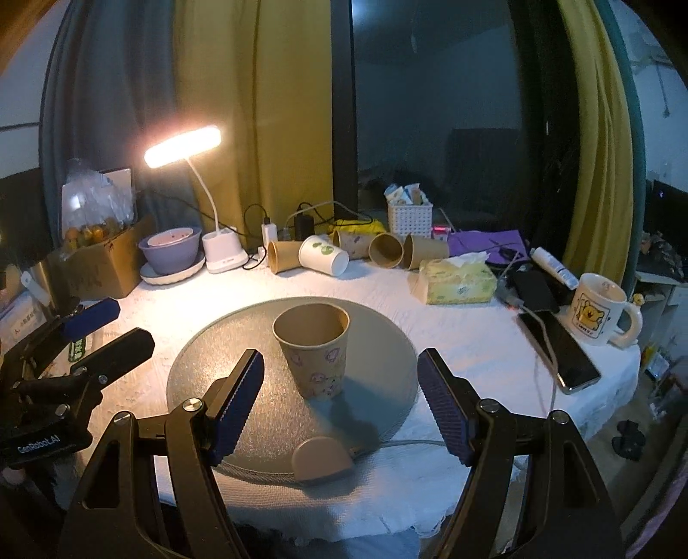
If the lens is focused on the cup, should I tell the photographer to turn the focus farther or nearer to sharpen the desk lamp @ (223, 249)?

farther

Suppose a depth sensor's output is colored so far things are bright and near things are dark. Which of the cup or the desk lamp shows up darker?

the cup

With pixel x increasing to the right, is the image centre's x minus the desk lamp's x-coordinate positive or negative?

positive

A curtain is lowered over the photo from its top edge. Which of the cup or the desk lamp gets covered first?

the desk lamp

